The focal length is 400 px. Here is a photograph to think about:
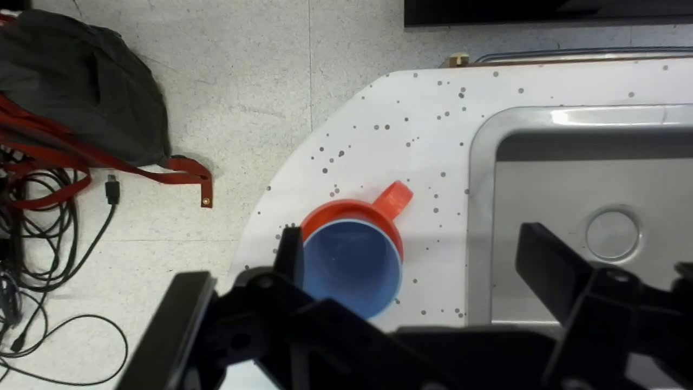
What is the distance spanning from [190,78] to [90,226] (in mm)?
383

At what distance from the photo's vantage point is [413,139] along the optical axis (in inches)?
9.65

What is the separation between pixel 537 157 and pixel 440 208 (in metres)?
0.091

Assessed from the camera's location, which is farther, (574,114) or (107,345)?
(107,345)

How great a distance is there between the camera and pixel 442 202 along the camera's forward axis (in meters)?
0.247

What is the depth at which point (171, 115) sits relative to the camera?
808 mm

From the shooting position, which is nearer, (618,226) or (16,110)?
(618,226)

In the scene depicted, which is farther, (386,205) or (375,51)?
(375,51)

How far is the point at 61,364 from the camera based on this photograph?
878 millimetres

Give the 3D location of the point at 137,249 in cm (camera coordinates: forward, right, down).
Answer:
(84.4, -44.2, 11.6)

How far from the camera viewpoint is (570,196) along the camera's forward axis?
0.289 m

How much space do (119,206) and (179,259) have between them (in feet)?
0.555

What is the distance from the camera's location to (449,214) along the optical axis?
24.8cm

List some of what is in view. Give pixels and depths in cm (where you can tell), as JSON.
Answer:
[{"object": "blue cup", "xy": [352, 266]}, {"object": "sink", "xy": [541, 206], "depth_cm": 29.0}]

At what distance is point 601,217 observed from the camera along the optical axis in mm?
290

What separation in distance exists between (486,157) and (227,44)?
2.277 ft

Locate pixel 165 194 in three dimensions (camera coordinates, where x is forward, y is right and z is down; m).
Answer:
(0.827, -0.374, -0.002)

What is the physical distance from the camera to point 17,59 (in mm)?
500
